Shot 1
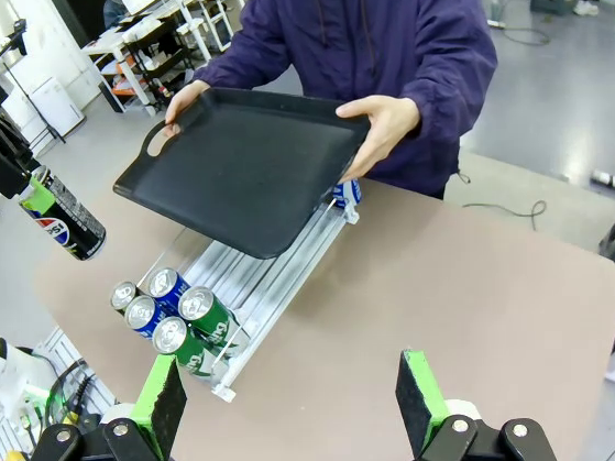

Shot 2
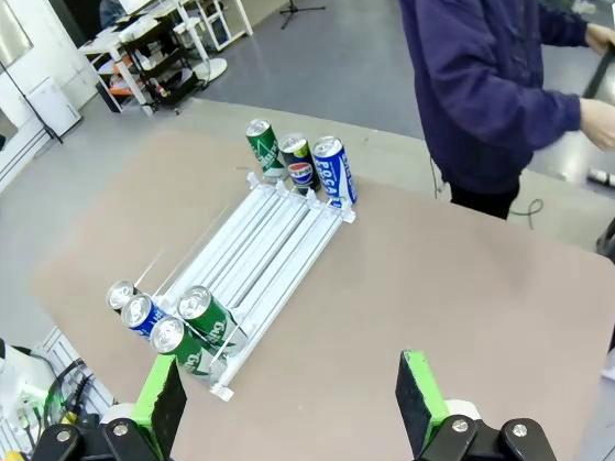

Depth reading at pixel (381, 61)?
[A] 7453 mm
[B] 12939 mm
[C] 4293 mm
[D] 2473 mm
[D]
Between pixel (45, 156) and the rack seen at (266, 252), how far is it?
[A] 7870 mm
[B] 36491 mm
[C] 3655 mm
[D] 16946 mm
[C]
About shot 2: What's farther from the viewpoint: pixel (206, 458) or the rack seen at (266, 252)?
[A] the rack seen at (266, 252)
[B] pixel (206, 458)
[A]
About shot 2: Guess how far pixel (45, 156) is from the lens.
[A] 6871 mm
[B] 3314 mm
[B]
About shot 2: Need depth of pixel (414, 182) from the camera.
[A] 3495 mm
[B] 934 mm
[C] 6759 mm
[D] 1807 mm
[D]
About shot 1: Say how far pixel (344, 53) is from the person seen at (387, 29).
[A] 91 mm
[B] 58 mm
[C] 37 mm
[A]
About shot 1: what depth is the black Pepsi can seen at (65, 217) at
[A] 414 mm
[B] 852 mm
[A]
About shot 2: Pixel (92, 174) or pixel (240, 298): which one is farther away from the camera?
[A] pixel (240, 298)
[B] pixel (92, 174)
[B]
